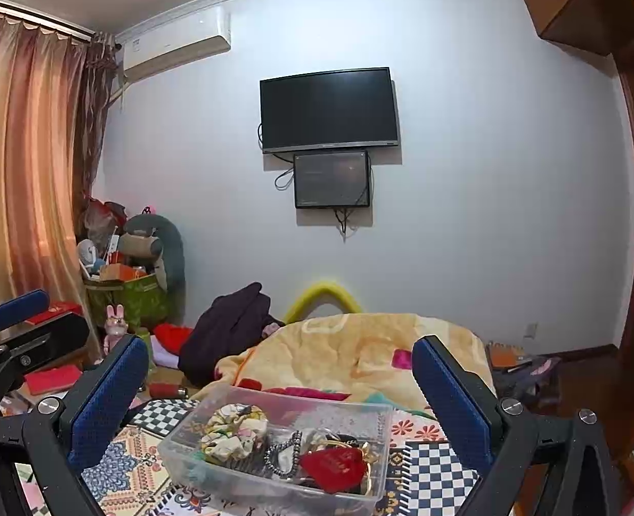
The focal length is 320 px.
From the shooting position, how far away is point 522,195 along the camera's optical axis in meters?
1.482

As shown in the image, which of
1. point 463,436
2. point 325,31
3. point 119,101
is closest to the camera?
point 463,436

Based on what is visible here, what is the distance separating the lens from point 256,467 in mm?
297

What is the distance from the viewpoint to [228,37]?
62.37 inches

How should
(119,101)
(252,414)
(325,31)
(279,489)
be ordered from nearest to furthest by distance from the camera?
(279,489)
(252,414)
(325,31)
(119,101)

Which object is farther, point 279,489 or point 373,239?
point 373,239

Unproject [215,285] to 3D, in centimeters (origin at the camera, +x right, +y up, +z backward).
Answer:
(-63.3, -17.3, -191.4)

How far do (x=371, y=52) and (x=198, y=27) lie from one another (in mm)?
1092

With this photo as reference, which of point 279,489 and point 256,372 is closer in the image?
point 279,489

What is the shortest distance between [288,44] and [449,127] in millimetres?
1046

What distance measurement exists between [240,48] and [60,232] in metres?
1.624

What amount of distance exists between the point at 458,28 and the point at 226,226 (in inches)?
74.42

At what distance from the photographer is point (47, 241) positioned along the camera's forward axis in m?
1.396

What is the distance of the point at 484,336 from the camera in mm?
1658

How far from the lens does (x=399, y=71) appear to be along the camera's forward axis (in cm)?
150.1

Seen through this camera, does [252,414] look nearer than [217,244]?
Yes

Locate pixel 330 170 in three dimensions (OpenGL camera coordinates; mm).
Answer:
(74, 454, -1599)

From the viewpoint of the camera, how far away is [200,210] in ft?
6.079

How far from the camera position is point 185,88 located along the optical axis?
174.0cm

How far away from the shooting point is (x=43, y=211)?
4.502ft

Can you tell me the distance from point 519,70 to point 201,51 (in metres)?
2.011

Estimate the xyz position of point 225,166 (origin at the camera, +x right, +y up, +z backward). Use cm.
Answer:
(-53.9, 54.9, -178.1)

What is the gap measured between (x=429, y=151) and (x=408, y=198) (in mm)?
280
